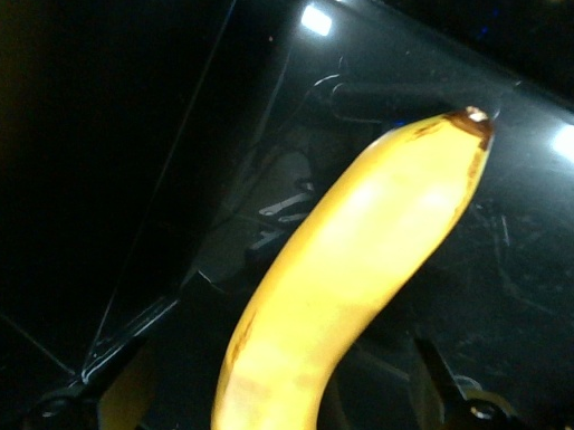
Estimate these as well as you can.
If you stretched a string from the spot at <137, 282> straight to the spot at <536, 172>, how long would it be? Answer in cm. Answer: 16.7
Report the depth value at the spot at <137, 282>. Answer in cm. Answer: 19.9
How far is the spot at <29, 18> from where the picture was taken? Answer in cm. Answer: 9.9
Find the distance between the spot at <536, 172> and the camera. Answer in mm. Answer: 138
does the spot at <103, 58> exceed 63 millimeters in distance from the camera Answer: Yes.
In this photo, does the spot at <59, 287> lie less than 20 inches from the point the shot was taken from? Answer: Yes.
